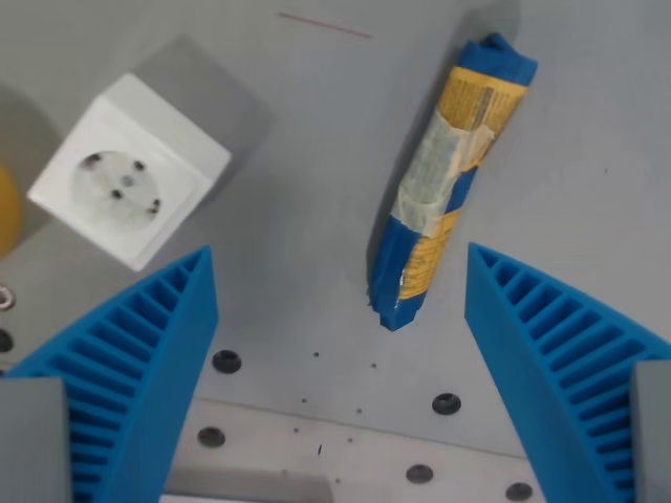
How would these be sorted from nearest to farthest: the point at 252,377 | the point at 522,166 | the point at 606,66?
the point at 606,66, the point at 522,166, the point at 252,377

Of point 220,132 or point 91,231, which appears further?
point 220,132

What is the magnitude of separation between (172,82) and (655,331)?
0.304 m

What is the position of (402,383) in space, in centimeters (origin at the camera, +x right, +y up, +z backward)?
(3.9, -7.7, -39.3)

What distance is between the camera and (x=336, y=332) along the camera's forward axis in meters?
0.376

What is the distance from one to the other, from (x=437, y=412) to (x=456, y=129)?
193mm

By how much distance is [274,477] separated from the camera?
0.427m

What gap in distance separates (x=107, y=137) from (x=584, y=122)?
0.227 meters

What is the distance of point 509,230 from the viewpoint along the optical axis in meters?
0.346

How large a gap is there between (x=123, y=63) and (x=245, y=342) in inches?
6.62

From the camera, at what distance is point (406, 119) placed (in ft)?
1.047

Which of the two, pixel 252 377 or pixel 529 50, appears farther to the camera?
pixel 252 377

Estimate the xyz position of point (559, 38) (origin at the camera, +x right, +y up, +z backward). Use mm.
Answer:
(104, 104, -302)

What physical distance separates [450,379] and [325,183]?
0.149 metres

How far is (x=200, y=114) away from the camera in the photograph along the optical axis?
319 mm

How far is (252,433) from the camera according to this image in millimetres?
409

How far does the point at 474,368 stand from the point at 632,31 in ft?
0.663

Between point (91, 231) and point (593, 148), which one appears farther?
point (593, 148)

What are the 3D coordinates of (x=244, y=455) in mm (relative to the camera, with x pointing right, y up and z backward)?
(-62, -129, -418)

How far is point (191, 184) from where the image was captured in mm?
283

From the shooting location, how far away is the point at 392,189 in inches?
13.22

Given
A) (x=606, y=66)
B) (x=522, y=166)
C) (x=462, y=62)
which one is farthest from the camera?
(x=522, y=166)

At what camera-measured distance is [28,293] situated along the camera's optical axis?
14.41 inches
